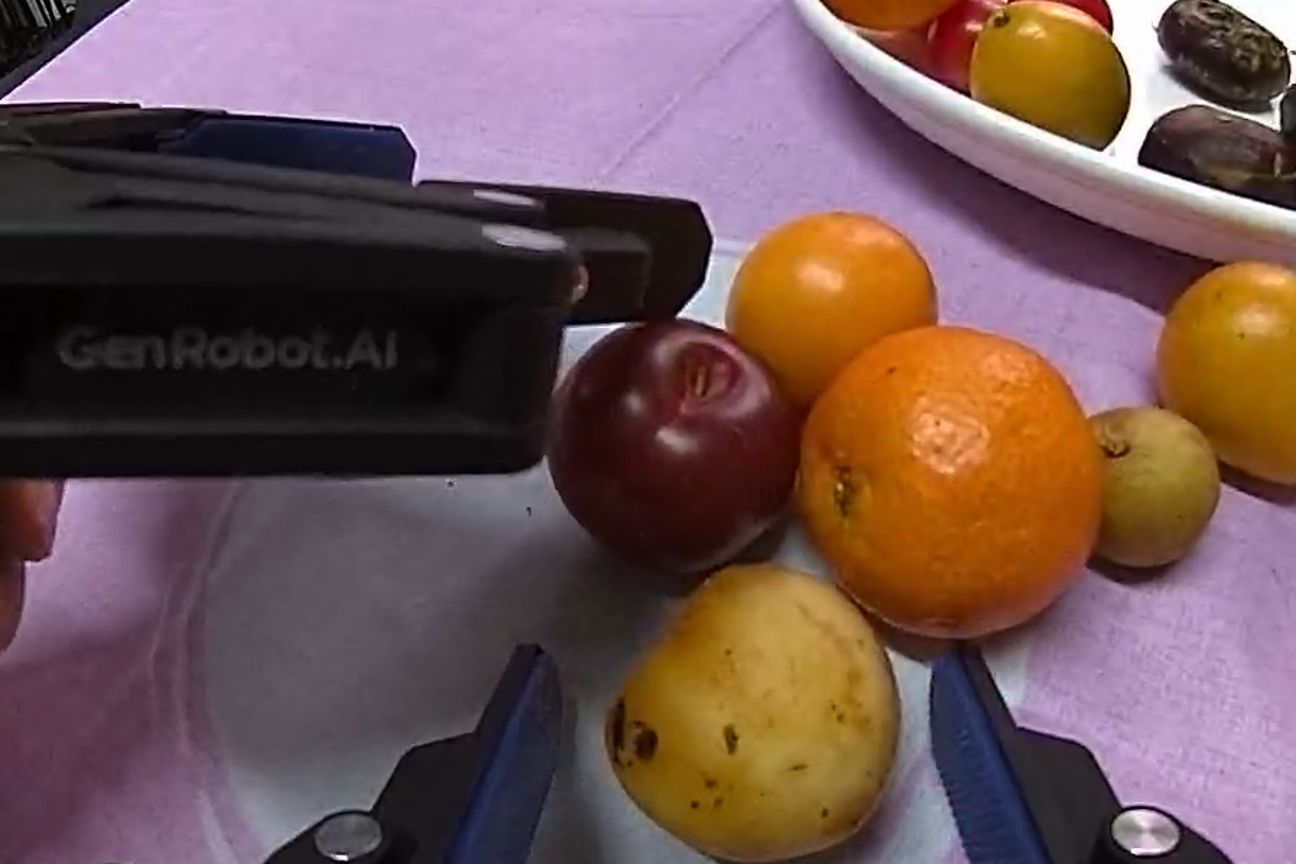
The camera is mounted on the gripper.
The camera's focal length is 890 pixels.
- Splitting the picture with one vertical line so the yellow-orange fruit located at (1256, 369) and the dark red plum land on different sides, which side gets the dark red plum: right or left?
- left
- Answer true or false: the small brownish fruit located at (1156, 487) is to the left of the spotted yellow fruit located at (756, 717).
- false
- From the camera's view, which side of the dark red plum faces away from the small brownish fruit located at (1156, 487), left or right, so a sideways reach there won't hit the small brownish fruit located at (1156, 487)?
- left
- Suppose a detector swapped the horizontal pixel positions of the spotted yellow fruit located at (756, 717) and the yellow-orange fruit located at (1256, 369), with x growing rightward. Would the x-value it gives the yellow-orange fruit located at (1256, 369) be too small or too large?
- too small
